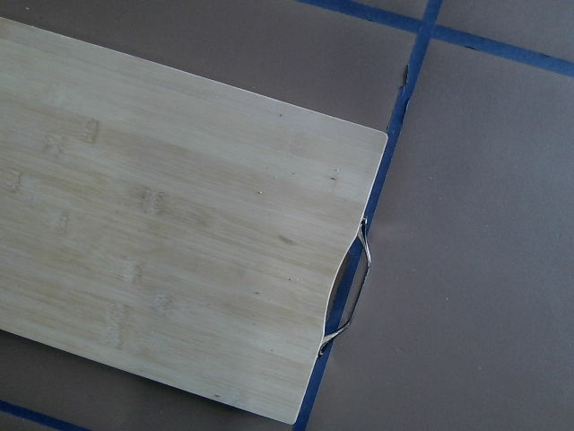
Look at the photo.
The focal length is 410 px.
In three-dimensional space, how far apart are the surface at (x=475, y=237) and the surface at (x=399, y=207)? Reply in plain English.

Looks like 6.4 cm.

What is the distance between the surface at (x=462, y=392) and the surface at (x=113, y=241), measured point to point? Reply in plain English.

I get 30.4 cm.

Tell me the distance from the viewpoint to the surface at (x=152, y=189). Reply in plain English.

Close to 32.4 cm.

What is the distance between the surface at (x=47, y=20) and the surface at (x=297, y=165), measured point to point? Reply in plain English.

Roughly 23.2 cm in a straight line.

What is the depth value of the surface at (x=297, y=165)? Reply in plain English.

It's about 31.7 cm away.

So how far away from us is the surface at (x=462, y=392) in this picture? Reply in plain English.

Maybe 33.4 cm.

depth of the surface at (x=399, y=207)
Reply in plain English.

It's roughly 32.5 cm from the lens.

